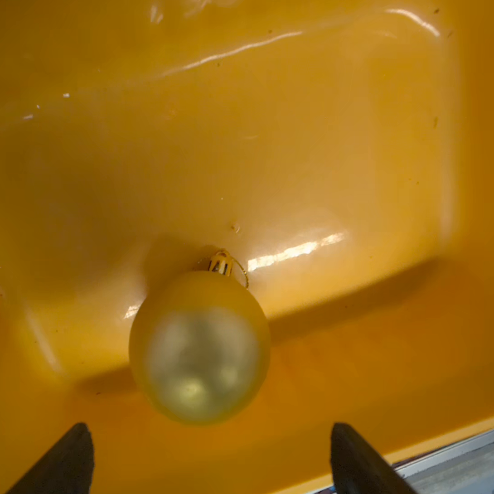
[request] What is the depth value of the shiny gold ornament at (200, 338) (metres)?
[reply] about 0.118 metres
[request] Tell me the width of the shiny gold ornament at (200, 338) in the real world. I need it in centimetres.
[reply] about 5.9 centimetres
